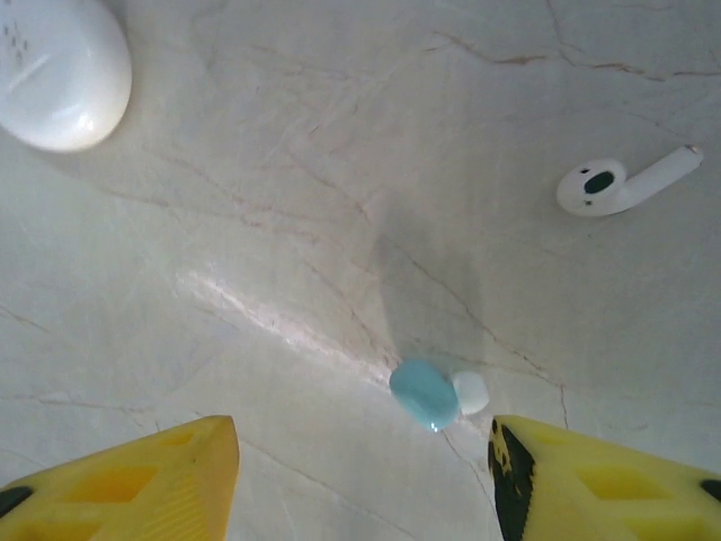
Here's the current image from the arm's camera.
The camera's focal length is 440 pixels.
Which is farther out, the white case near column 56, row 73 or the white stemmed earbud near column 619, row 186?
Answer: the white case
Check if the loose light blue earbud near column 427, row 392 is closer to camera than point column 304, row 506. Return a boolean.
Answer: true
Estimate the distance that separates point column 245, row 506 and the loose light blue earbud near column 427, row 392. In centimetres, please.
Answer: 8.7 centimeters
